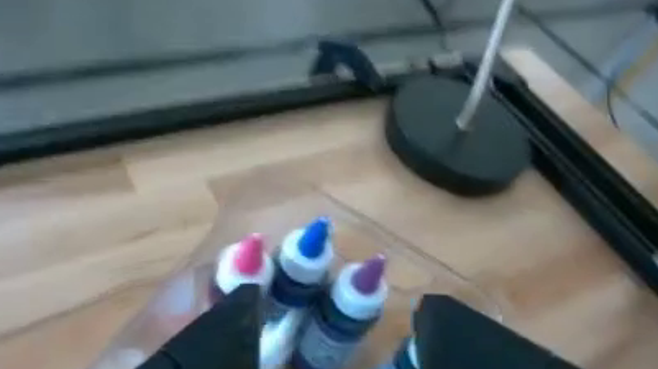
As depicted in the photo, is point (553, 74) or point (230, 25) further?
point (230, 25)

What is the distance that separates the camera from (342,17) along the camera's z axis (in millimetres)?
2517

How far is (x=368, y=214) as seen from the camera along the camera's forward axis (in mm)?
478

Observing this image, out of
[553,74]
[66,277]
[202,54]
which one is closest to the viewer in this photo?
[66,277]

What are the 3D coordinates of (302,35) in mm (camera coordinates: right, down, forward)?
(-118, -638, 2322)

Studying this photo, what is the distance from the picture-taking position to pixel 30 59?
1.736 metres

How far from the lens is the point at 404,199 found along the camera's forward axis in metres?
0.504

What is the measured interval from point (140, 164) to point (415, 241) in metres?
0.246

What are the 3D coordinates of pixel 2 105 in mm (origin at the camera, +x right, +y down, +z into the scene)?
(-998, -241, 1572)

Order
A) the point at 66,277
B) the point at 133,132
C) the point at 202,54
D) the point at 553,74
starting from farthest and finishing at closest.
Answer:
the point at 202,54 > the point at 553,74 > the point at 133,132 > the point at 66,277

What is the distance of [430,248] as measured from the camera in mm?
473

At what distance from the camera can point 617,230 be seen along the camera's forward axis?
21.11 inches

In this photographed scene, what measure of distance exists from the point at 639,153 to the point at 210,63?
1620 millimetres

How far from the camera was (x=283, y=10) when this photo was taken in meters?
2.408

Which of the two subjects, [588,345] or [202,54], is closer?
[588,345]

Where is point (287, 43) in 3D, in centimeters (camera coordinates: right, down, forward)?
(-17.5, -58.4, 224.3)

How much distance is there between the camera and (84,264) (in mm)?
362

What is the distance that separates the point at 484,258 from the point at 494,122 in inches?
6.78

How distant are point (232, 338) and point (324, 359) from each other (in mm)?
261

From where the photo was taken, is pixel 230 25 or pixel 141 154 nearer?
pixel 141 154

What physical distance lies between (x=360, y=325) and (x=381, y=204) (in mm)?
205

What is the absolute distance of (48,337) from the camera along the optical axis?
322mm

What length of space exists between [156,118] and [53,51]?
1.606 m
